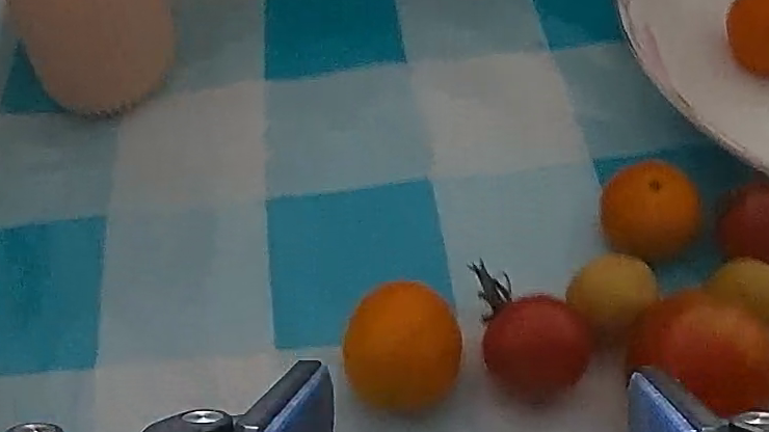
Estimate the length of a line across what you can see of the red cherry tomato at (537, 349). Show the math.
Actual size ≈ 3.0 cm
Edge pixels: (483, 329), (587, 368)
Size in the image = √((587 - 483)² + (368 - 329)²) = 111 px
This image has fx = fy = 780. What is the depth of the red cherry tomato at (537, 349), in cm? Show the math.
Distance from the camera = focal length · actual size / size in the image = 780 · 3.0 / 111 = 21.1 cm
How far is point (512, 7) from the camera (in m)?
0.313
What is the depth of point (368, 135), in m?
0.268
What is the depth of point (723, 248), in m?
0.233
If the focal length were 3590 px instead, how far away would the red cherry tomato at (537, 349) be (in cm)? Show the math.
Distance from the camera = focal length · actual size / size in the image = 3590 · 3.0 / 111 = 97.0 cm
